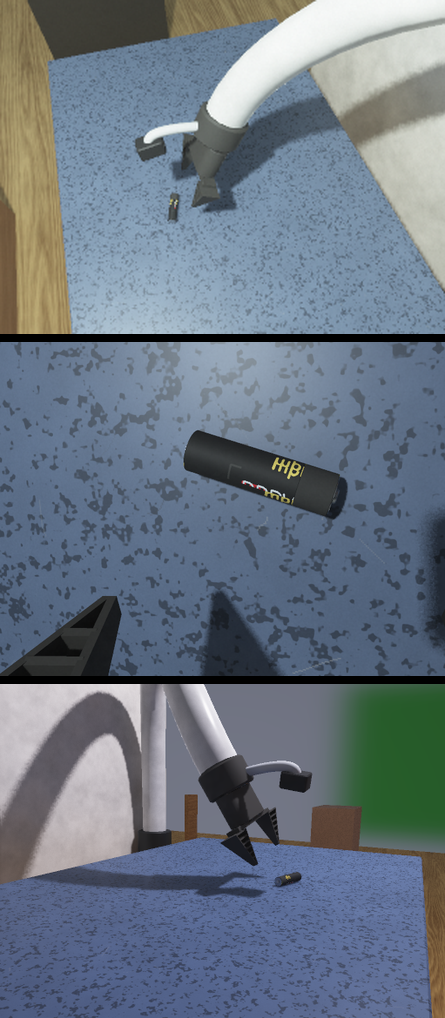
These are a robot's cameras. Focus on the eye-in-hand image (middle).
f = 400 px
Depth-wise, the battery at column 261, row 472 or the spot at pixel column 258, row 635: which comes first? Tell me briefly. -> The battery at column 261, row 472, by the look of it.
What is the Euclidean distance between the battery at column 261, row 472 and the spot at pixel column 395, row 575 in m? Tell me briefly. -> Roughly 0.058 m.
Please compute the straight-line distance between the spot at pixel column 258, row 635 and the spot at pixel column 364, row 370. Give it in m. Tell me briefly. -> I'd say 0.100 m.
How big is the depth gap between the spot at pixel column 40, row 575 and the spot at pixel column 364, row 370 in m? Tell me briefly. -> Just about 0.046 m.
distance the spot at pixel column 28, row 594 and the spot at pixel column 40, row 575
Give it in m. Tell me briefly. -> About 0.011 m, straight-line.
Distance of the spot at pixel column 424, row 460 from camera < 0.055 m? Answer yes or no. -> no
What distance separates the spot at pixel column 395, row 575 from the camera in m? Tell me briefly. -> Close to 0.135 m.
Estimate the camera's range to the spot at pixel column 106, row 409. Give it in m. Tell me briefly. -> That's 0.153 m.
